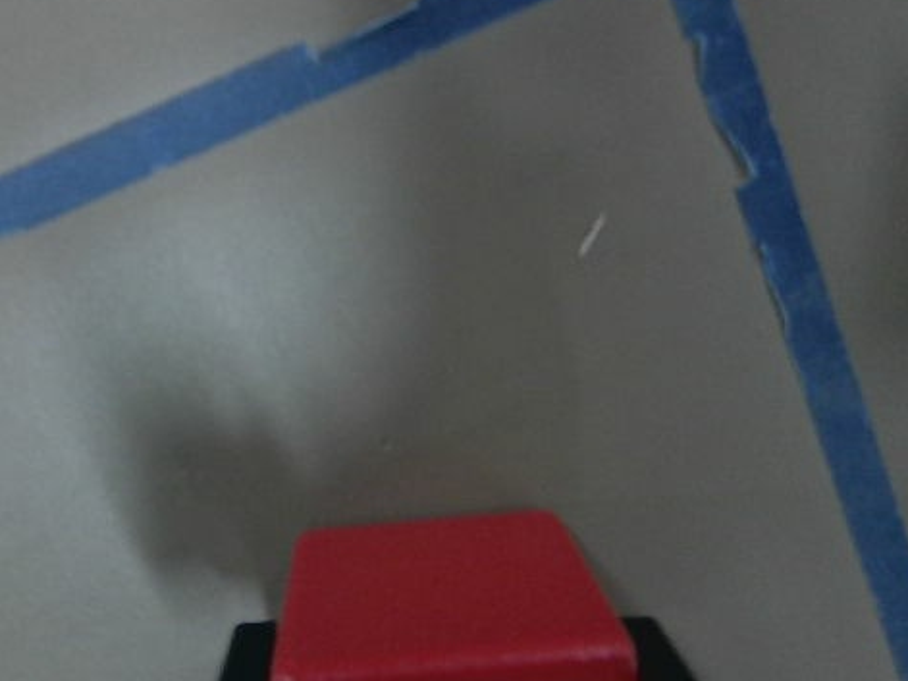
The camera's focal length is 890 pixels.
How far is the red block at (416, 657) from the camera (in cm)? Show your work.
Real size ≈ 4.9 cm
Endpoints: (274, 657), (635, 657)
Apparent size = 635 − 274 = 361 px
Distance = focal length × real size ÷ apparent size = 890 × 4.9 ÷ 361 = 12.1 cm
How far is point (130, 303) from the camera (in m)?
0.159
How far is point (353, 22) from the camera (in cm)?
15.0
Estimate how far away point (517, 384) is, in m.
0.163
